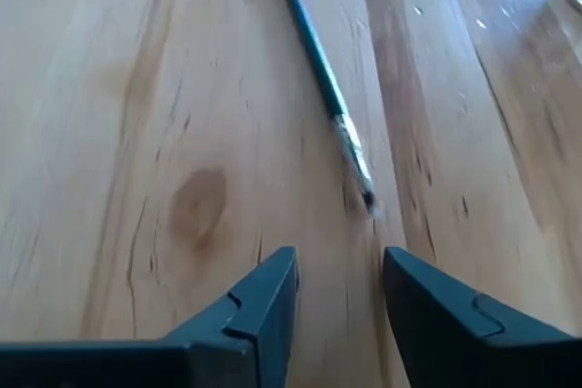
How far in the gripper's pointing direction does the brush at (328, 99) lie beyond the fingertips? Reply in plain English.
The along-axis distance from the fingertips to the brush at (328, 99) works out to 3.2 cm.
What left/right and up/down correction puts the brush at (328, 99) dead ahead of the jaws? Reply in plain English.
To point right at the brush at (328, 99), I need to shift 0.4 cm left and 4.3 cm up.
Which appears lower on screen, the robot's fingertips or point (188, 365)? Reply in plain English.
Point (188, 365) is lower in the camera image.
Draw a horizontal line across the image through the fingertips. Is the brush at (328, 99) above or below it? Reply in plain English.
In the image, the brush at (328, 99) is above the fingertips.
